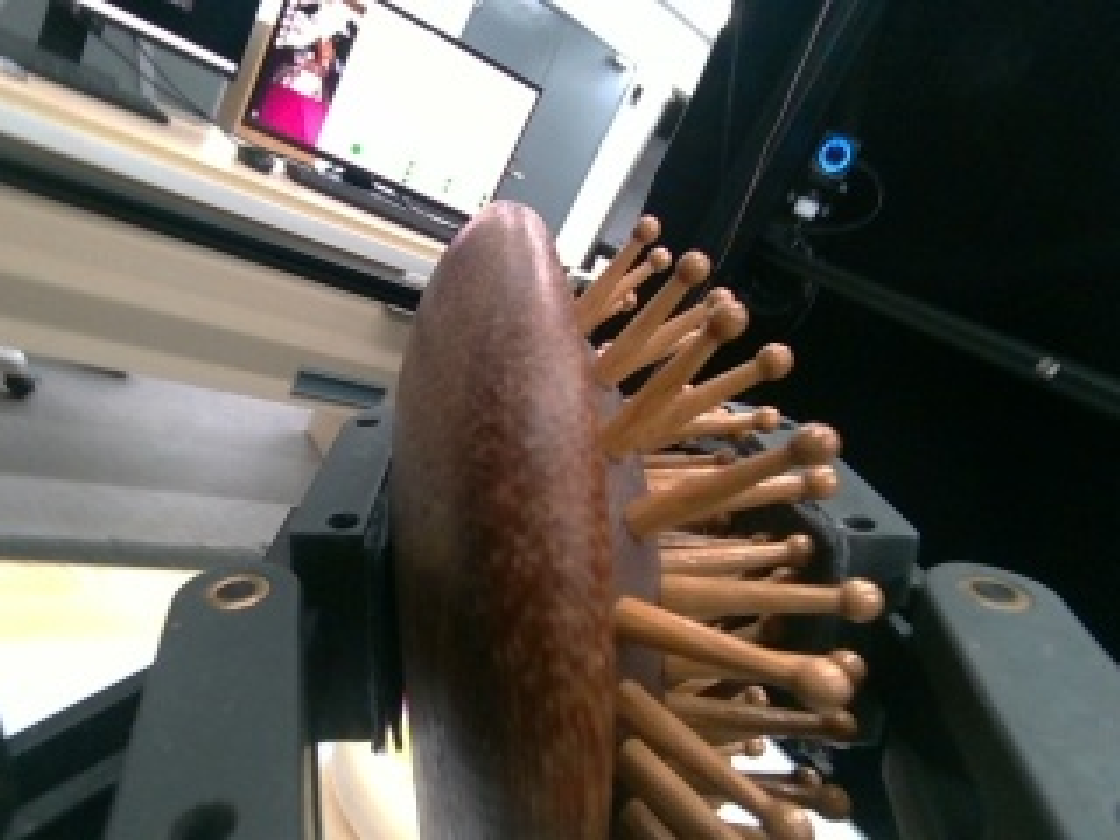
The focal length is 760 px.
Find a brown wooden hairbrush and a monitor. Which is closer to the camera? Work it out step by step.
Brown wooden hairbrush: at (537, 533), depth: about 6.3 cm
Monitor: at (379, 96), depth: about 168.6 cm
Comparison: 6.3 < 168.6
Answer: brown wooden hairbrush
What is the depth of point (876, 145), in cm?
140.1
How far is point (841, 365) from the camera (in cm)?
142.7
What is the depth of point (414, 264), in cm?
154.8
